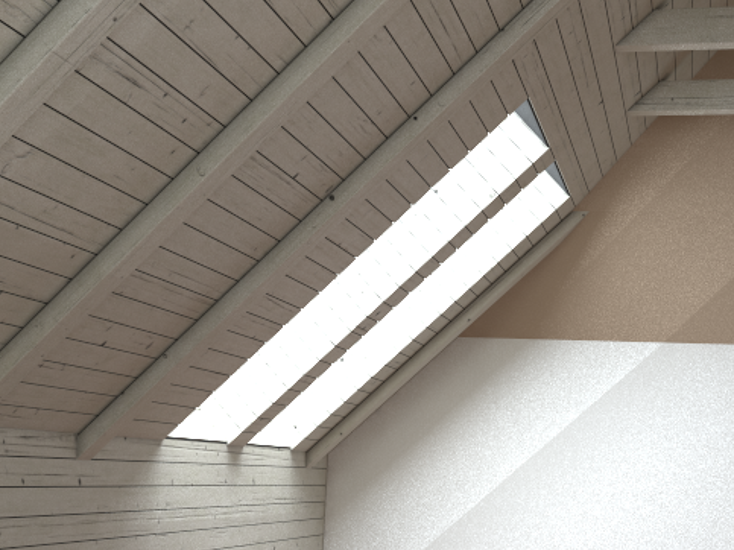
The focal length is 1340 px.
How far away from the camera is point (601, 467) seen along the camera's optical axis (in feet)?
15.4

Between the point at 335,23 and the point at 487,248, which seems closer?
the point at 335,23

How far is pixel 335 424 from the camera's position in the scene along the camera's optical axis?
4.61 metres

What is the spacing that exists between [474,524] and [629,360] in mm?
795

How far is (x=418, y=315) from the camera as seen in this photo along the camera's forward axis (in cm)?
442

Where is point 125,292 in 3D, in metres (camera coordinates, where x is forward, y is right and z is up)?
(2.51, -0.45, -0.03)

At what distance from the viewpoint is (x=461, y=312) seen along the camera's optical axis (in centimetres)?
459

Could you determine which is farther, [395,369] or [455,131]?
[395,369]

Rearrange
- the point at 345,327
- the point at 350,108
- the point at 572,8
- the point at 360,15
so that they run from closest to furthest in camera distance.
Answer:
the point at 360,15 → the point at 350,108 → the point at 572,8 → the point at 345,327

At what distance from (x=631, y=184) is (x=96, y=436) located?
7.29ft

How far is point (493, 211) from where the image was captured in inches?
152

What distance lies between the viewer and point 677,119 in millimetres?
4330

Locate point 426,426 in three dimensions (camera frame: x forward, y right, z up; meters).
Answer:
(4.86, 0.22, -0.55)

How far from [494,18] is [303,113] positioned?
1.71ft

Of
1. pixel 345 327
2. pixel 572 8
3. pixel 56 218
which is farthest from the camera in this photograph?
pixel 345 327

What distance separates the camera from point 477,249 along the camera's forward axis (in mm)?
4407

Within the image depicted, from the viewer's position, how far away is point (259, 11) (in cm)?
207

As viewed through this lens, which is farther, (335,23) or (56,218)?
(335,23)

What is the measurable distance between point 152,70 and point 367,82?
650 mm

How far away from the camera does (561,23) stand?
120 inches

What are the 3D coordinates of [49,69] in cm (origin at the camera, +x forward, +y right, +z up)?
(172, -40, 25)

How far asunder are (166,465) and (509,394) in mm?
1735

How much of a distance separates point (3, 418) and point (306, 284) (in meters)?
0.90
